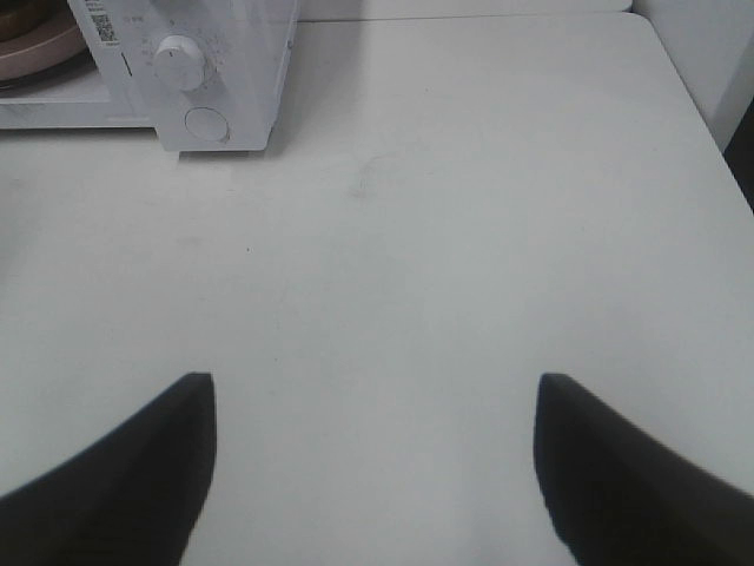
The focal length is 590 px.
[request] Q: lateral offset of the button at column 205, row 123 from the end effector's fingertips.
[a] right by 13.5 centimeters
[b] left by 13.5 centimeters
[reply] b
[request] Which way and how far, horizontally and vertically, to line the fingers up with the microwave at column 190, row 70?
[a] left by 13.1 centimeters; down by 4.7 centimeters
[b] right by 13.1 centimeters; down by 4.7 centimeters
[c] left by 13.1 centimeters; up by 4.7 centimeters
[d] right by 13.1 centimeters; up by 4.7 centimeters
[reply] c
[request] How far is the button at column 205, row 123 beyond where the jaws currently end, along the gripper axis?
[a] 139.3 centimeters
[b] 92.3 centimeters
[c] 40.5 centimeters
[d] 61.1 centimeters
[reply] c
